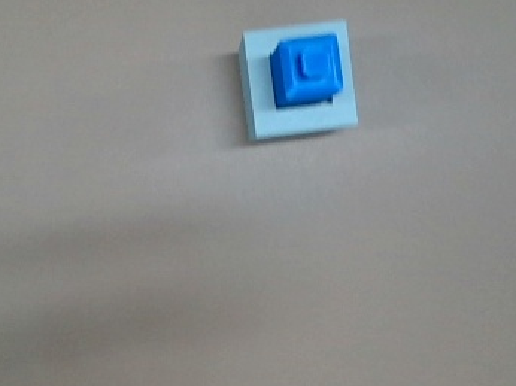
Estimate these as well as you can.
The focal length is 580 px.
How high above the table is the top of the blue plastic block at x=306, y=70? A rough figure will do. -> Around 14 cm
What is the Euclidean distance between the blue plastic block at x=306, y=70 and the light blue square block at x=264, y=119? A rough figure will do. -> Around 8 cm
